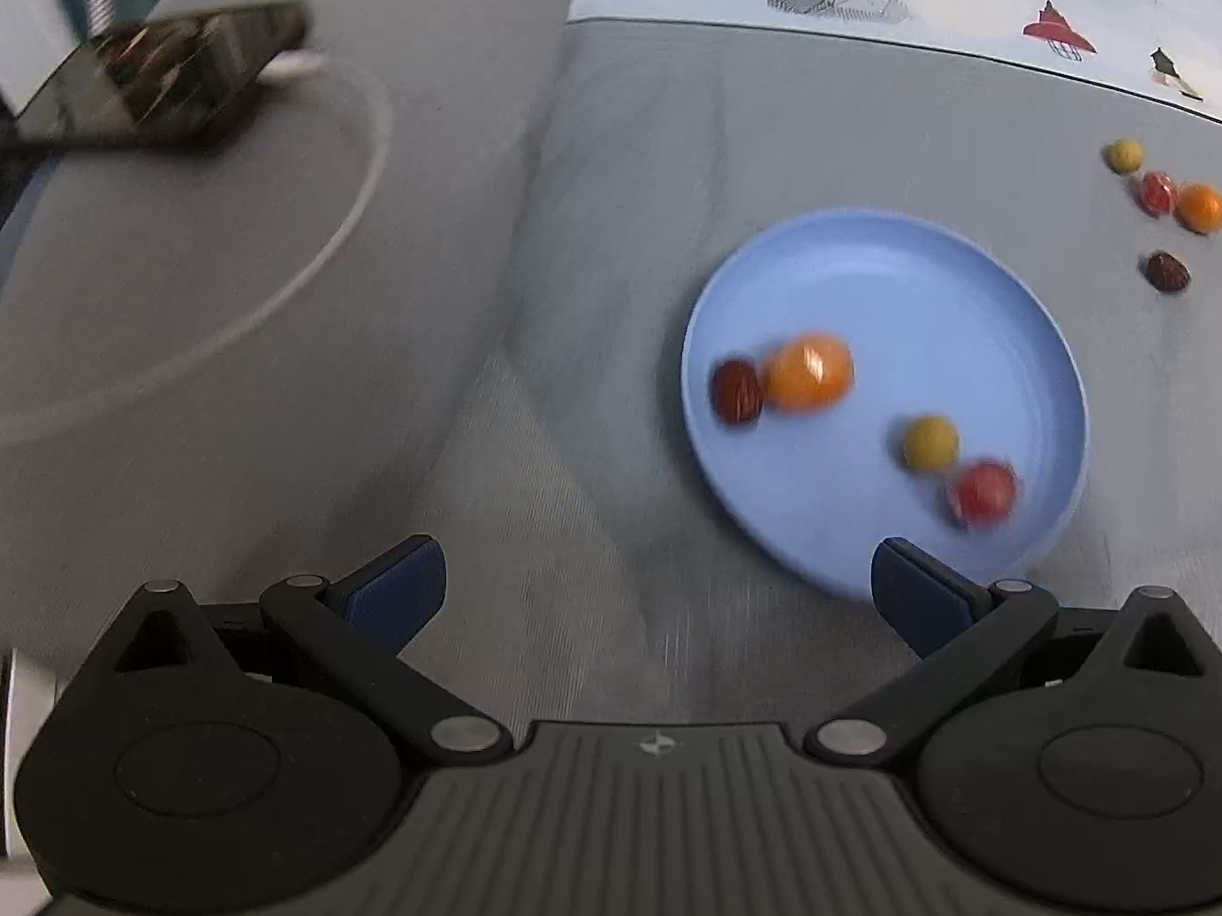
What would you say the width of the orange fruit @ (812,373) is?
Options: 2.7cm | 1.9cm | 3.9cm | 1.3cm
3.9cm
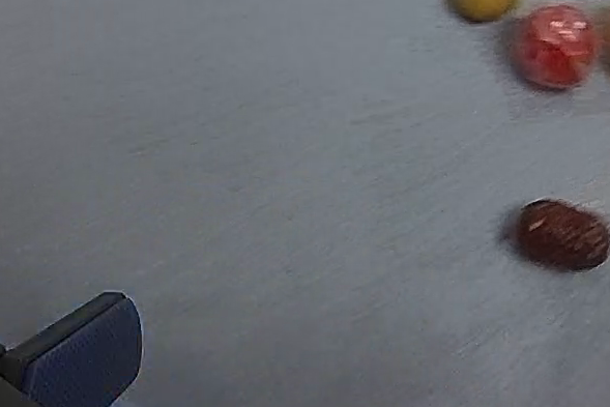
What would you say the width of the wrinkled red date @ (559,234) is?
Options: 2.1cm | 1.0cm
2.1cm
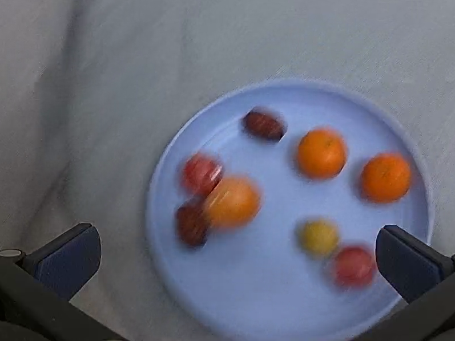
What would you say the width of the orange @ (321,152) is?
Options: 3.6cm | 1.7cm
3.6cm
